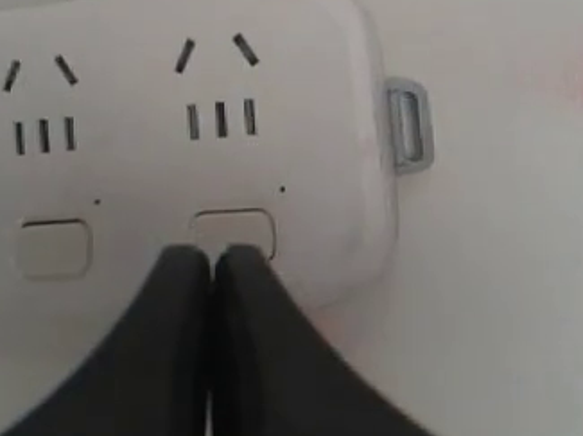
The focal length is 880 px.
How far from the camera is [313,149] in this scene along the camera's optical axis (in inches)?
7.19

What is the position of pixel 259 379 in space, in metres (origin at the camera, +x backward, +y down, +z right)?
(-0.084, 0.015, -0.003)

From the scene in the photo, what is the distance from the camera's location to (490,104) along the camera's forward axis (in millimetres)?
192

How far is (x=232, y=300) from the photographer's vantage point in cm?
10.1

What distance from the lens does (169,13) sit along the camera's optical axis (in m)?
0.186

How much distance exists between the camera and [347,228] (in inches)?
7.21

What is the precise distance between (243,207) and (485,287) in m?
0.055

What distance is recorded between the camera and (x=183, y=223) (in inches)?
7.44

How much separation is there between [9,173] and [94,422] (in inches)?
5.22

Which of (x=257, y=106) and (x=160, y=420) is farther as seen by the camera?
(x=257, y=106)

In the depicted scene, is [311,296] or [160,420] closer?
[160,420]

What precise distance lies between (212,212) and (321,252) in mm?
24

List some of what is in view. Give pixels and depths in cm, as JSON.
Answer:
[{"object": "end switch", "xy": [246, 226], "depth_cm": 18.6}]

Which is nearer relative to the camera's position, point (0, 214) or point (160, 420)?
point (160, 420)

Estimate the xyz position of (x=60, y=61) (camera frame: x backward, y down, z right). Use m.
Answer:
(-0.191, -0.034, -0.051)

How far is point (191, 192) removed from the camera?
0.188 m

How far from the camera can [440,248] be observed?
0.198 meters

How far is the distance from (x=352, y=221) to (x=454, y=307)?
3.3 cm
